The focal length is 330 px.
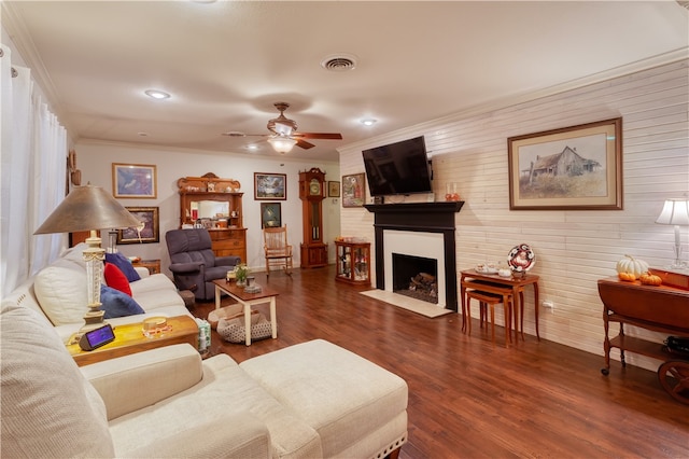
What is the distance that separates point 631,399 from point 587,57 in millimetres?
2538

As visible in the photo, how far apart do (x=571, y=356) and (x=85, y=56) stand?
4706 millimetres

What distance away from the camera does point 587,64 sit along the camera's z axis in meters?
2.73

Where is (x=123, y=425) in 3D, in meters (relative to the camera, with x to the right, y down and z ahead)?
(-0.86, 0.76, 1.30)

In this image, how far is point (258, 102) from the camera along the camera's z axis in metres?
3.60

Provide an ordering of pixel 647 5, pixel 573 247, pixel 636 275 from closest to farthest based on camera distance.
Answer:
pixel 647 5 → pixel 636 275 → pixel 573 247

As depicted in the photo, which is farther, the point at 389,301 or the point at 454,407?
the point at 389,301

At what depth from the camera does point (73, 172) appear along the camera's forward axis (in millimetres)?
4523

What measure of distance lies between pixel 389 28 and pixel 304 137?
1.79 m

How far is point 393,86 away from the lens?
3.20m

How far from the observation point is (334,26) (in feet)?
6.99

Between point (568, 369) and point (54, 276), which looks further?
point (568, 369)

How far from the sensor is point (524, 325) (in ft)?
11.8

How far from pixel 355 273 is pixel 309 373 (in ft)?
14.0

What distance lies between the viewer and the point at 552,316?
3361 mm

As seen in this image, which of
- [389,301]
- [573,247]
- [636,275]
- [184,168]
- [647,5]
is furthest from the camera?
[184,168]

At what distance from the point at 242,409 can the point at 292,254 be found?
6.32m

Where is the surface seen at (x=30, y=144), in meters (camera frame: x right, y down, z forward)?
(-2.17, -0.58, 2.30)

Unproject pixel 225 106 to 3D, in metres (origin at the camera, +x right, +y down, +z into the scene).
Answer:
(-1.31, -1.36, 3.69)

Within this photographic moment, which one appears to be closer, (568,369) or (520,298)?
(568,369)

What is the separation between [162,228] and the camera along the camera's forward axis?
626 cm

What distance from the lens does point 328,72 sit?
2.83m

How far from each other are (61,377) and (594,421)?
271cm
